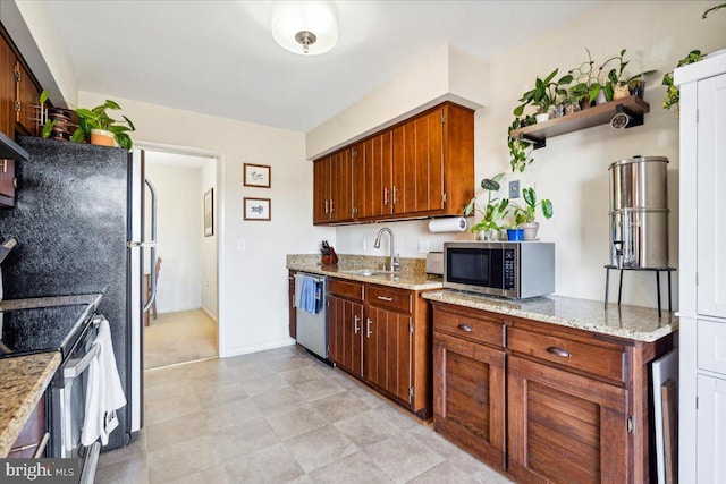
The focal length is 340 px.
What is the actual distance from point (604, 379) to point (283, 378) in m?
2.40

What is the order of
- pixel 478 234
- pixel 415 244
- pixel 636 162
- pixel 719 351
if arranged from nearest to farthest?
1. pixel 719 351
2. pixel 636 162
3. pixel 478 234
4. pixel 415 244

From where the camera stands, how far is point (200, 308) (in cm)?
589

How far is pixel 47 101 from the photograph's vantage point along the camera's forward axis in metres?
2.27

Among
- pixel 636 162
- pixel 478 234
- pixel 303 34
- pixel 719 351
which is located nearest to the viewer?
pixel 719 351

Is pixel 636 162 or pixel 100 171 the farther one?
pixel 100 171

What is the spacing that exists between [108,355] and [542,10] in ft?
9.56

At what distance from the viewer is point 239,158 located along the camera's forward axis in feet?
12.0

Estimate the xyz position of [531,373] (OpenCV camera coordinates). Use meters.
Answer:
(0.78, 0.61, 1.60)

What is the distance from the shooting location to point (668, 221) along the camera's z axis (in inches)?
64.8

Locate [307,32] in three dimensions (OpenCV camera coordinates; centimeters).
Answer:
(-29, -111, 182)

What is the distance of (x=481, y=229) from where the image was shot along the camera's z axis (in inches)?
87.7

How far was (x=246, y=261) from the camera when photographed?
12.1ft

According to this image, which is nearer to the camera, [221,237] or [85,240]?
[85,240]

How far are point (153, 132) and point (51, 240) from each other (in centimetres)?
171

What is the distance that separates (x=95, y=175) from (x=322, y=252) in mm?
2452

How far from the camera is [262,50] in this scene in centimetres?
231

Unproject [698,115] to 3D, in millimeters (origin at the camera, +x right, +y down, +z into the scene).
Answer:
(1281, -485, 1315)

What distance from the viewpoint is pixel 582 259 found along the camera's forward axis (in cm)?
199

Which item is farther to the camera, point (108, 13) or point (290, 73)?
point (290, 73)

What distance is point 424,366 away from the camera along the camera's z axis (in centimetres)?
229

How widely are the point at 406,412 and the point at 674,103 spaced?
7.49ft

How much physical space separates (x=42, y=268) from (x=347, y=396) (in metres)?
2.06
